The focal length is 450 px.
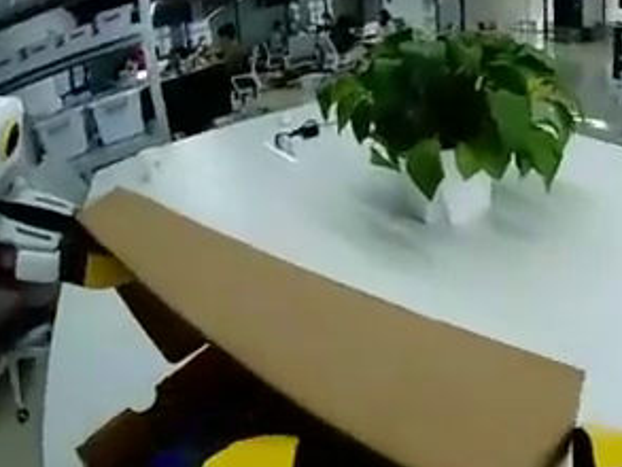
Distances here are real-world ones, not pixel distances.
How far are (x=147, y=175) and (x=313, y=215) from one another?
2.167 ft

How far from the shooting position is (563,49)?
15.190 ft

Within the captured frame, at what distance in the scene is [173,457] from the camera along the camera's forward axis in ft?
1.081

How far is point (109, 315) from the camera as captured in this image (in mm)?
634

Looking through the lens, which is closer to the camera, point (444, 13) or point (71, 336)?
point (71, 336)

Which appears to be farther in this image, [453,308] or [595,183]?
[595,183]

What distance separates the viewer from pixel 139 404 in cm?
45.4

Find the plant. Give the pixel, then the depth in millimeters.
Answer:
(448, 109), 528 millimeters

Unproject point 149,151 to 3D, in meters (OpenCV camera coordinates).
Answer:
(-0.474, -0.227, 1.219)

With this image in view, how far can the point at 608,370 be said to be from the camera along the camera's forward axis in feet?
1.115

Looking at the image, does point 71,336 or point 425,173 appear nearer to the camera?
point 425,173

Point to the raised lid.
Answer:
(334, 342)

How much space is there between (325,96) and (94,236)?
0.476 m

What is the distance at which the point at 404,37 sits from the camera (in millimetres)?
595

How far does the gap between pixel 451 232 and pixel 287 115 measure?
112.3cm

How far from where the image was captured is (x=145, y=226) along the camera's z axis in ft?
0.758

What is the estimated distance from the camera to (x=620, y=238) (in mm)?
522

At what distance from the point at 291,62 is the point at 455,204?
5750mm

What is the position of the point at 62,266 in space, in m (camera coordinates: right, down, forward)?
(-0.170, 0.020, 0.267)
